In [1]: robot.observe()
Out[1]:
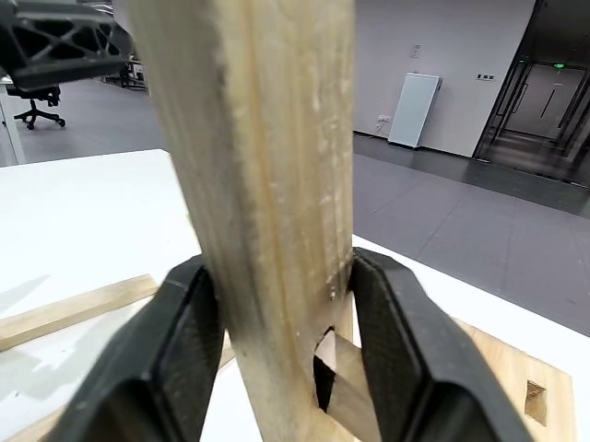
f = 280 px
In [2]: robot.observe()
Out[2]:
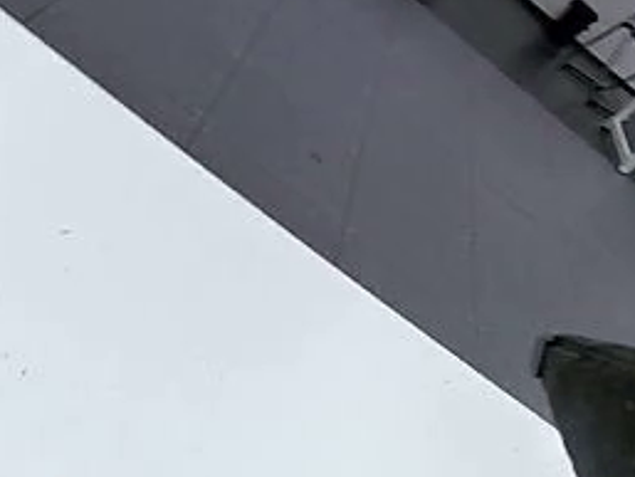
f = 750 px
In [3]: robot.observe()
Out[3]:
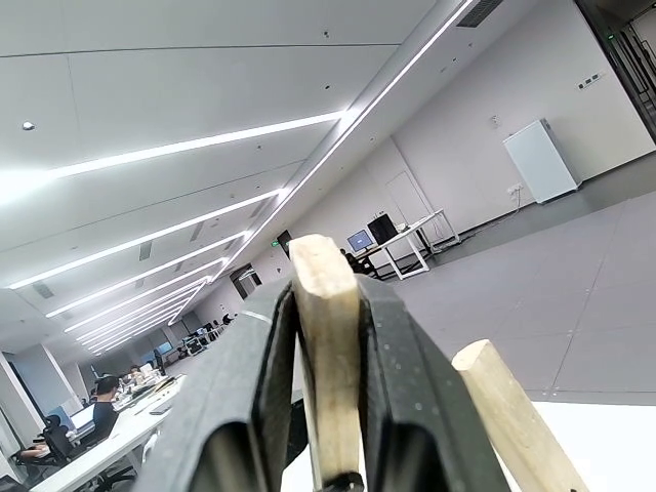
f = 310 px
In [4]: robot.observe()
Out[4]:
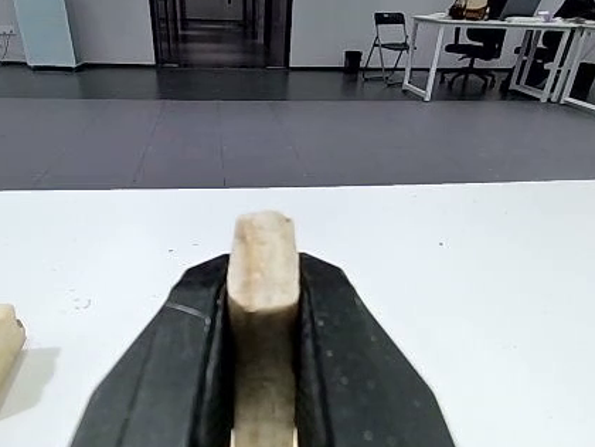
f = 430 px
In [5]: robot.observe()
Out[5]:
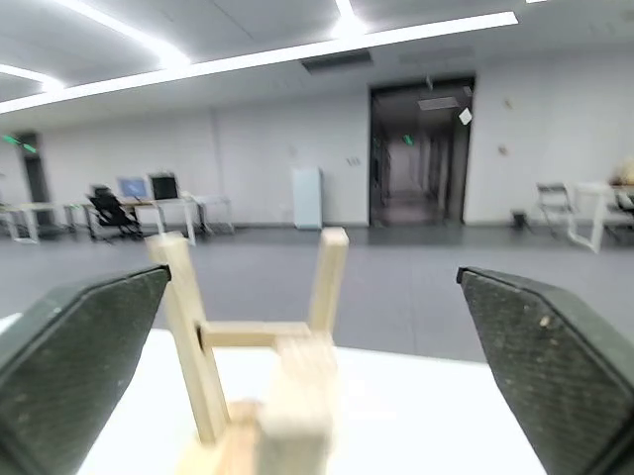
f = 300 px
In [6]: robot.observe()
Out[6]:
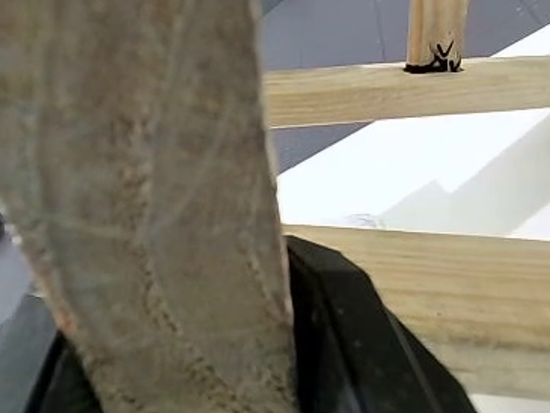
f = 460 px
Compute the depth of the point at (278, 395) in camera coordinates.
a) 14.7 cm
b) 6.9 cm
b
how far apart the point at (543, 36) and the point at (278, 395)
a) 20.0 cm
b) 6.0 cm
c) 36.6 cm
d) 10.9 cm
c
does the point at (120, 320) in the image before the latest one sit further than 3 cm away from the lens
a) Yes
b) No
a
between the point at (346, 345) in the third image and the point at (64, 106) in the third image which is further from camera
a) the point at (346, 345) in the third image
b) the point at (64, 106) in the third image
b
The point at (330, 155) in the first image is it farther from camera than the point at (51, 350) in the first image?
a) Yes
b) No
b
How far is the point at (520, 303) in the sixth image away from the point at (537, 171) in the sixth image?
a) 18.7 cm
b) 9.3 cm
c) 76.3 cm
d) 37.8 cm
a
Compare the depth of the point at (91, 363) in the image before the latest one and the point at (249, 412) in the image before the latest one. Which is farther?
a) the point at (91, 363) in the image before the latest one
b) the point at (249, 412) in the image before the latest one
b
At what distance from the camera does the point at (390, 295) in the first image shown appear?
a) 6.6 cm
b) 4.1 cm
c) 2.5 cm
a
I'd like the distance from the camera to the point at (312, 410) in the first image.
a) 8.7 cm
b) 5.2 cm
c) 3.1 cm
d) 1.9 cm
a
